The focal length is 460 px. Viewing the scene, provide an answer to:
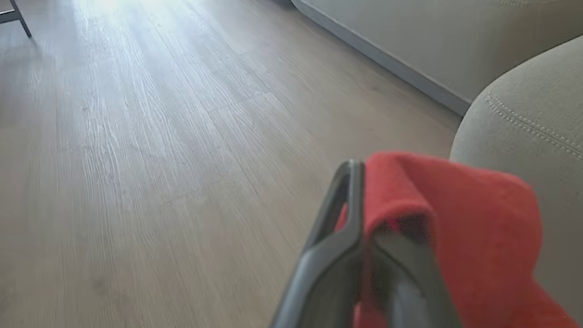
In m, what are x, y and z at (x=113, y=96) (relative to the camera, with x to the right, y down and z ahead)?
(-0.532, -0.208, 1.482)

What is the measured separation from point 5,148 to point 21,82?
435 millimetres

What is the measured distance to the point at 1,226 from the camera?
3.568ft

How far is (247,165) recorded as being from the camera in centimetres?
107.0

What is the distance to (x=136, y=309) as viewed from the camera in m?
0.83

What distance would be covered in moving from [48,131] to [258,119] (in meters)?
0.60

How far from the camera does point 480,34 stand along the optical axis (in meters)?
0.81

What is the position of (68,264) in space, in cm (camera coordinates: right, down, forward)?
(-41.1, 18.5, 95.3)

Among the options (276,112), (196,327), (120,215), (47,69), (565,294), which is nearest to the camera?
(565,294)

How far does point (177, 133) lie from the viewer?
1.24 metres

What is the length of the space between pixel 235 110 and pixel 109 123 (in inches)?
13.91

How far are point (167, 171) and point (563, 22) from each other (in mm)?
899

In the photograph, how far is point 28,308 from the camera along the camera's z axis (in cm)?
89.0

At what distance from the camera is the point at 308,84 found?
4.299 feet

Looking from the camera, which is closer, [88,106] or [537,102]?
[537,102]

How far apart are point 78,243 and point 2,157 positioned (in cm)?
49.8

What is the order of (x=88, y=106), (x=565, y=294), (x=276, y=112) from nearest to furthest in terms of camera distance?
1. (x=565, y=294)
2. (x=276, y=112)
3. (x=88, y=106)

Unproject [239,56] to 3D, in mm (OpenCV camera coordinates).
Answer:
(-171, -358, 1544)

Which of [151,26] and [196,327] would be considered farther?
[151,26]

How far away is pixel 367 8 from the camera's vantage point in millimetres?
1138

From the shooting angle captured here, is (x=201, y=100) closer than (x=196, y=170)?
No

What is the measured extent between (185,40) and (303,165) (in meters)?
0.95

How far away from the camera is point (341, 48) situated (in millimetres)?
1465
